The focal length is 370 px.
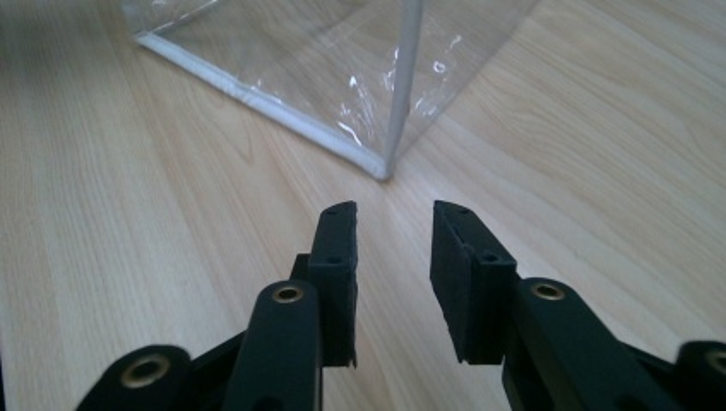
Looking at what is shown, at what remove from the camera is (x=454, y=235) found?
0.278 feet

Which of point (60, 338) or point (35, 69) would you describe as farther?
point (35, 69)

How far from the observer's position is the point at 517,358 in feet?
0.234

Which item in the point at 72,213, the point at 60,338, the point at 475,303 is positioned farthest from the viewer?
the point at 72,213

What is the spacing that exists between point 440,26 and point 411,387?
0.789 feet

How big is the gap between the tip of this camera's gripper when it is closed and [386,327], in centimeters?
6.2

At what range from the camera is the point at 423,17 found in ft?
0.904

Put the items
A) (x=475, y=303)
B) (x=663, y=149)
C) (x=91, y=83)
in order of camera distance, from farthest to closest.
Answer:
(x=91, y=83), (x=663, y=149), (x=475, y=303)

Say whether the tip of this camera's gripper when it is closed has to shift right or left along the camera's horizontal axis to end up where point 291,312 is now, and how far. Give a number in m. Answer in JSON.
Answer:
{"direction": "left", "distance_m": 0.021}

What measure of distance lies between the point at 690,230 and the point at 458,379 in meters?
0.142

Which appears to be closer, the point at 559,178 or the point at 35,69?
the point at 559,178

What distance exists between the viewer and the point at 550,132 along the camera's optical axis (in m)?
0.217

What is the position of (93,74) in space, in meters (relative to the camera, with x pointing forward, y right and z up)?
(0.238, -0.174, 0.084)

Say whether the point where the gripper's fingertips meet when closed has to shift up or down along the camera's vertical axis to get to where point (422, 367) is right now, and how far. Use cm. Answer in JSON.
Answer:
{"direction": "down", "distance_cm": 5.8}

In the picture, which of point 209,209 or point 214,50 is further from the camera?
point 214,50

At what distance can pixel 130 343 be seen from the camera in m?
0.151

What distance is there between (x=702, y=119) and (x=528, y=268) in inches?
6.43

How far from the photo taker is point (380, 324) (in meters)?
0.156

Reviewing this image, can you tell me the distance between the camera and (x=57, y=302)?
0.523ft

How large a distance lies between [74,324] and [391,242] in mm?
140

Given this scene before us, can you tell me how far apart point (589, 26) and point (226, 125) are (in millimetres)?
269

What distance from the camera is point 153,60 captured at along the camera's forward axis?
0.808ft

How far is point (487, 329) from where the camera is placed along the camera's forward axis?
77mm

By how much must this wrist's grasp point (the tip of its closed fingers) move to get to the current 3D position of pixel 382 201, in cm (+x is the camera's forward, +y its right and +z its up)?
(7.6, 0.1, 0.9)

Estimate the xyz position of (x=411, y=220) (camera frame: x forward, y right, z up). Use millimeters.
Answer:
(183, 24, -7)

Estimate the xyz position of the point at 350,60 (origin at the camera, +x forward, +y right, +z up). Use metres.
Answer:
(0.247, -0.008, 0.096)

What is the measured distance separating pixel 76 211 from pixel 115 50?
0.428ft
